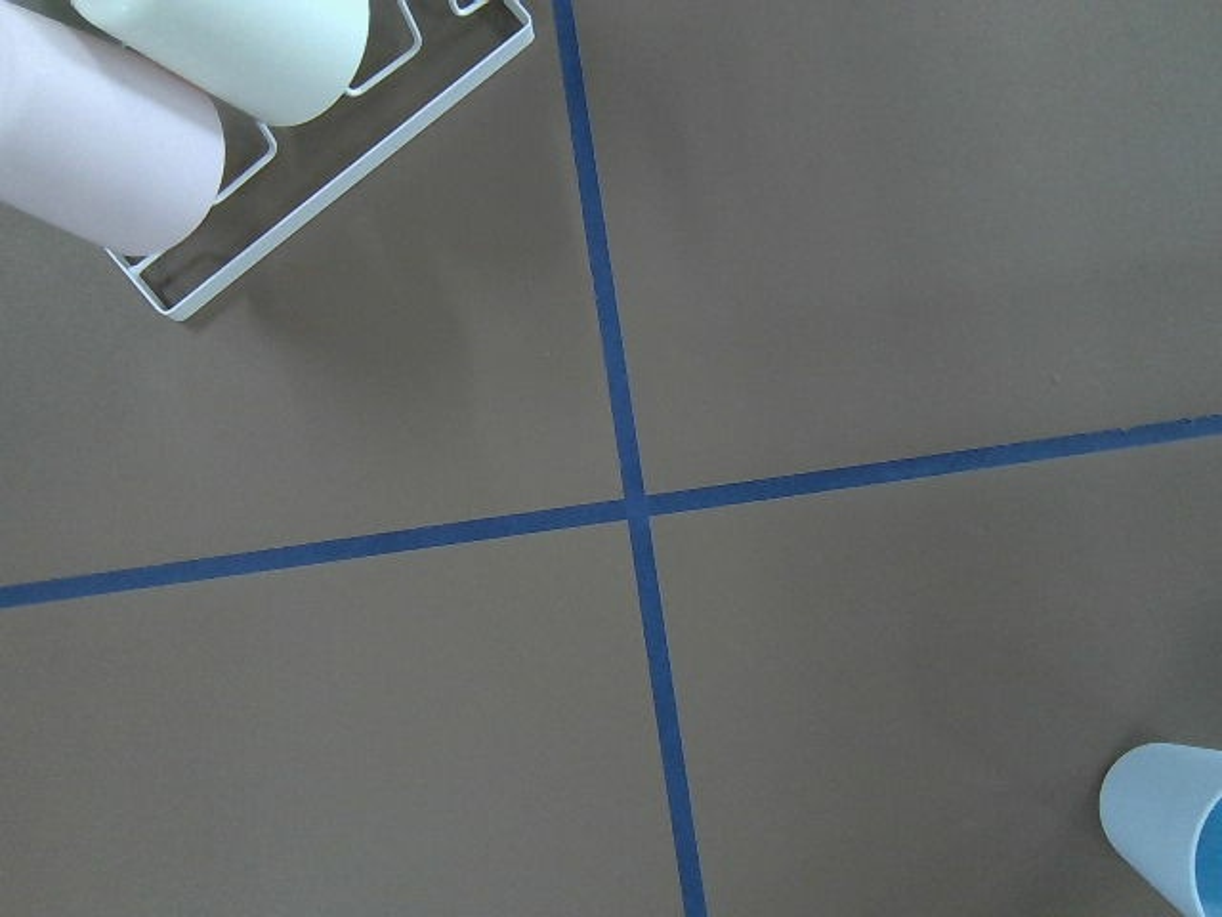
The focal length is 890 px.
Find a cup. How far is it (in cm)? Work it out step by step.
Location: (111, 144)
Endpoints: (58, 226), (126, 52)
Apparent size = √((126 − 58)² + (226 − 52)²) = 187 px
Actual size ≈ 6.7 cm
Depth = focal length × actual size / apparent size = 890 × 6.7 / 187 = 31.9 cm
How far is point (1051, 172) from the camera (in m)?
0.43
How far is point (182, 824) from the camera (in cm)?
40.9
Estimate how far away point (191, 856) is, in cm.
40.8
